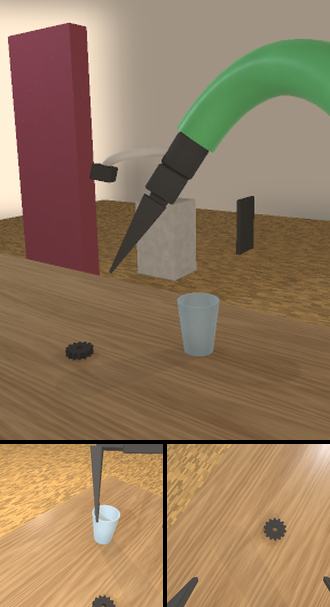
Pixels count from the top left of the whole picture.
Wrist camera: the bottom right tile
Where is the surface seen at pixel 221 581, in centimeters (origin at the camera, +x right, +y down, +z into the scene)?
(-5.4, 11.1, 28.0)

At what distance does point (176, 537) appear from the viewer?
1.029ft

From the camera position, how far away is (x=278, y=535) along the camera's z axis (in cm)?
27.2

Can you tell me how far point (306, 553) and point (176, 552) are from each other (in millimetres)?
270

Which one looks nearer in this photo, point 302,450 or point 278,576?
point 278,576

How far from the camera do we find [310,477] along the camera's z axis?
30.1 cm

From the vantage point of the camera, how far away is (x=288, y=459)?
0.318m

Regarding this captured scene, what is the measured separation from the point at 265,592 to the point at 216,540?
0.468 feet

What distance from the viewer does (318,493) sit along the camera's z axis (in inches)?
11.44

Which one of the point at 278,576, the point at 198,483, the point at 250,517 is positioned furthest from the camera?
the point at 198,483

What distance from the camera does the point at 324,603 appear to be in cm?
24.4

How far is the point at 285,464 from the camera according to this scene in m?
0.316

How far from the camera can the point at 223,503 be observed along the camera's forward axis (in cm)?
31.6

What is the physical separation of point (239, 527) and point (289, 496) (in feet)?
0.414

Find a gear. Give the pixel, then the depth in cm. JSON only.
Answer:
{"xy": [276, 525], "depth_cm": 27.7}

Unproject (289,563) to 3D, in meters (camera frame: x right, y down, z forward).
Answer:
(0.080, 0.074, 0.268)

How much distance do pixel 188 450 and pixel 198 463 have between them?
16.6cm
